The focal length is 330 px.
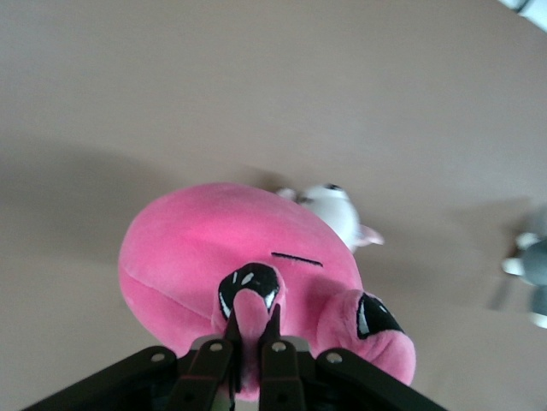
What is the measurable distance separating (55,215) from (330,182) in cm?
42.3

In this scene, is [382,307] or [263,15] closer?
[382,307]

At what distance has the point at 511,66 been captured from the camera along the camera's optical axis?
63.8 cm

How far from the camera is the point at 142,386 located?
102mm

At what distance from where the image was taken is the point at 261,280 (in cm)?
15.0

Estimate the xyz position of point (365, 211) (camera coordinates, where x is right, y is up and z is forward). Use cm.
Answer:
(16.7, -0.5, 62.2)

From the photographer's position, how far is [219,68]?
47.1cm

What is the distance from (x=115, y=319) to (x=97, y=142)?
27.8cm

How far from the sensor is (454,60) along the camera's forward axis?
23.33 inches

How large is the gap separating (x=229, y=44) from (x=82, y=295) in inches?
16.94

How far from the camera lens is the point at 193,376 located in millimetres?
96

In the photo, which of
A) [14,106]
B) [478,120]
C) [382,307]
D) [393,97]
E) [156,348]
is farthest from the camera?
[478,120]

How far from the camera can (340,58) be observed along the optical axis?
1.720 feet

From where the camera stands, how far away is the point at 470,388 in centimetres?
88.9

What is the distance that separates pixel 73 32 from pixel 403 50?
49.2 centimetres

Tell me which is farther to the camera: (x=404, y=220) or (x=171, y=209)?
(x=404, y=220)

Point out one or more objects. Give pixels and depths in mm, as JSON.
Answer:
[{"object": "toy", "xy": [214, 248], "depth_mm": 180}]

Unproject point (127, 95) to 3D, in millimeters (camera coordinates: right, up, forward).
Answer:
(-200, 153, 444)
